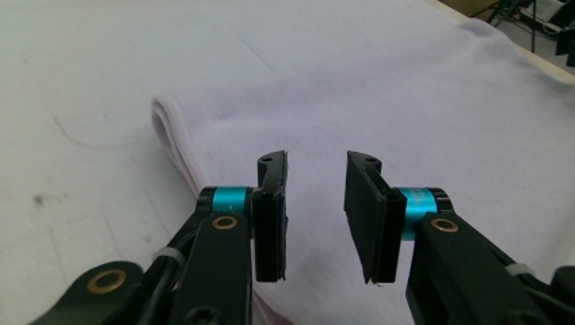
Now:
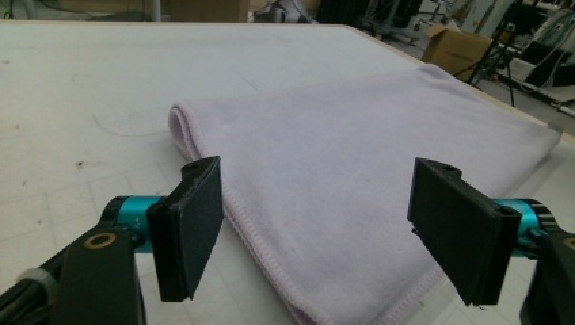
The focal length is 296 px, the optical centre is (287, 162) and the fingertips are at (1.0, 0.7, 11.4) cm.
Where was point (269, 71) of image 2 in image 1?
[279, 34]
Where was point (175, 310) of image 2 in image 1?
out of view
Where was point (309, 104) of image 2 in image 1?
[332, 84]
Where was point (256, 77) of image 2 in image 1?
[264, 45]
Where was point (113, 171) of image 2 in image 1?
[85, 207]
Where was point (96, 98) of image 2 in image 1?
[59, 88]
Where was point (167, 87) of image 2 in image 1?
[153, 65]
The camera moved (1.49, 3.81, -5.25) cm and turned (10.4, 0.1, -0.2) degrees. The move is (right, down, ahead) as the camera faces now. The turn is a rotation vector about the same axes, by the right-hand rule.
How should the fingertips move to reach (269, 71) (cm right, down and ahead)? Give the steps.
Same point in image 1: (279, 34)
Lens distortion: small
Without the rotation = (279, 34) rotated by (-10.4, -0.1, 0.2) degrees = (279, 94)
Parallax in y = 94 − 71 = 23 px
Pixels from centre = 94 − 162 = -68 px
Depth = (focal length × move down − pixels from centre × move ahead) ÷ parallax = (296 × 3.81 − (-68) × (-5.25)) ÷ 23 = (1127.76 − 357) ÷ 23 = 770.76 ÷ 23 = 33.5 cm
Right of the camera ≈ -2.1 cm
Down from the camera ≈ -10.5 cm
Offset = (right, down, depth) − fingertips = (-2.1, -10.5, 33.5) − (1.0, 0.7, 11.4) = (-3.1, -11.2, 22.1) cm
Between the fingers? no
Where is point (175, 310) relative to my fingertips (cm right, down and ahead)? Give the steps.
Same point in image 1: out of view, so can't triangulate
Depth by eye ≈ 12.6 cm
Right of the camera = (x − centre x) × depth ÷ focal length = (175 − 287) × 12.6 ÷ 296 = -4.8 cm
Down from the camera = (y − centre y) × depth ÷ focal length = (310 − 162) × 12.6 ÷ 296 = 6.3 cm
Offset = (right, down, depth) − fingertips = (-4.8, 6.3, 12.6) − (1.0, 0.7, 11.4) = (-5.8, 5.6, 1.2) cm
Between the fingers? no
